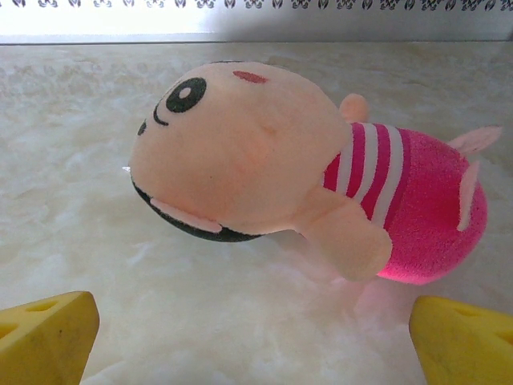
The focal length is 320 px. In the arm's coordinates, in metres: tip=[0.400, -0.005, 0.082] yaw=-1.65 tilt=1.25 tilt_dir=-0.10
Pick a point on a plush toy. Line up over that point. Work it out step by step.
Plush toy: pixel (264, 160)
Where the gripper would land: (242, 379)
Error right in the picture ≈ 0.003 m
Error up in the picture ≈ 0.060 m
Picture right, in the arm's axes = (cos(yaw), sin(yaw)) = (cos(-1.65), sin(-1.65)) = (-0.079, -0.997)
Picture up, in the arm's axes = (-sin(yaw), cos(yaw)) = (0.997, -0.079)
Move = error right × picture right + error up × picture up = 0.003 × (-0.079, -0.997) + 0.060 × (0.997, -0.079) = (0.060, -0.008) m
Goal = tip + move = (0.400, -0.005) + (0.060, -0.008) = (0.460, -0.013) m
Distance to move = √(0.060² + (-0.008)²) = 0.061 m
Lined up to begin with (within 0.02 m)? 0.061 ≥ 0.02, so no
